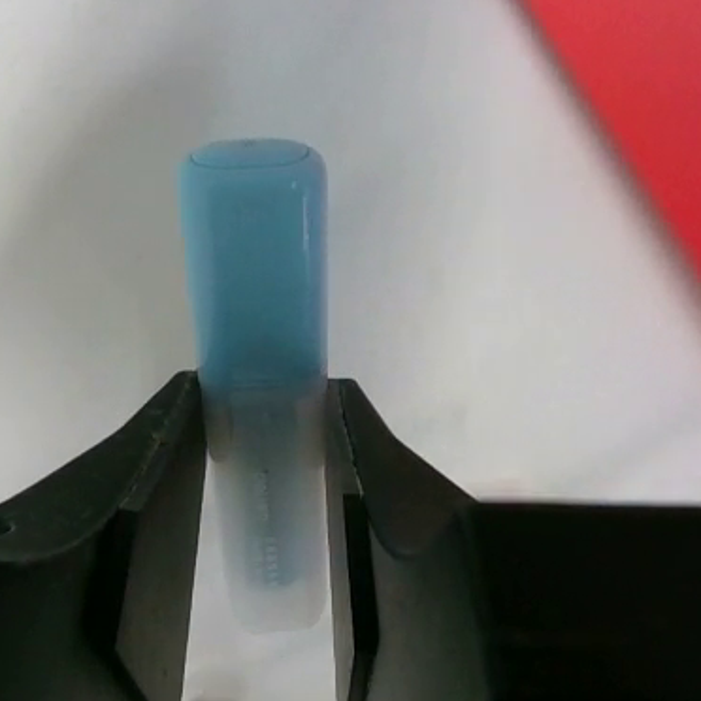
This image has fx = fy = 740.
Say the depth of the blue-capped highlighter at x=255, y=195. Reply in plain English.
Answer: I'd say 11.7 cm.
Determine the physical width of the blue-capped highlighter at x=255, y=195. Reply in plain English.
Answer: Close to 2.3 cm.
